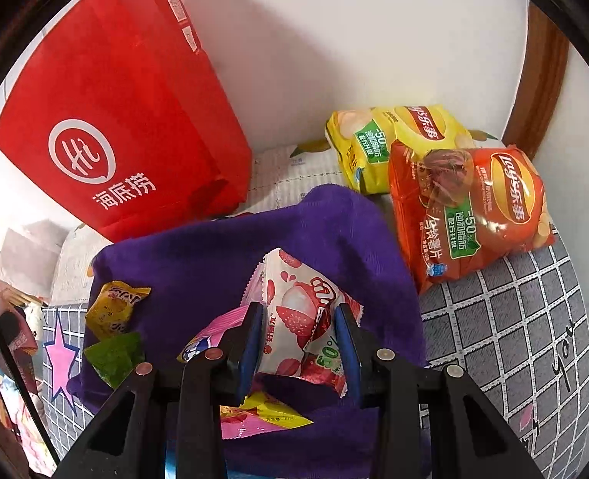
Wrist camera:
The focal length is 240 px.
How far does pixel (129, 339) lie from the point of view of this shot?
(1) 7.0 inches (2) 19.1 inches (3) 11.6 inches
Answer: 1
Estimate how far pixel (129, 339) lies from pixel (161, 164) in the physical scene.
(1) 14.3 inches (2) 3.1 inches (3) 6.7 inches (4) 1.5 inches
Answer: 3
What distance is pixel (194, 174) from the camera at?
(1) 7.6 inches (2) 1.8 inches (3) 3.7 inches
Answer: 1
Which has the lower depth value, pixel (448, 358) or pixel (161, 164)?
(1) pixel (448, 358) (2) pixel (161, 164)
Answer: 1
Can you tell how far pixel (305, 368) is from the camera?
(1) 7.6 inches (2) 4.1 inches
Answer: 2
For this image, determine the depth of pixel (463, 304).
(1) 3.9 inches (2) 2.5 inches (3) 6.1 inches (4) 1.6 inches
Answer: 3
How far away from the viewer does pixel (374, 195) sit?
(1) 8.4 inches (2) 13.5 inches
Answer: 1
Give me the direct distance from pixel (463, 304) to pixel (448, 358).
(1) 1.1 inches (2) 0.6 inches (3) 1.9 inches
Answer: 3
